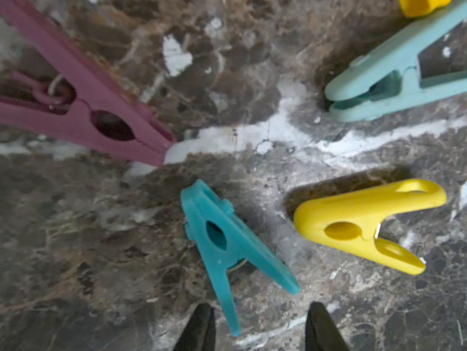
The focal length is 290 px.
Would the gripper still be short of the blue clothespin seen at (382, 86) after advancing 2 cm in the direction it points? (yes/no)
Yes.
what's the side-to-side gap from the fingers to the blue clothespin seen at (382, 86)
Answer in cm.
4.3 cm right.
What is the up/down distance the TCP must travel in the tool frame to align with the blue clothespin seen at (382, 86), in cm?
6.3 cm up.
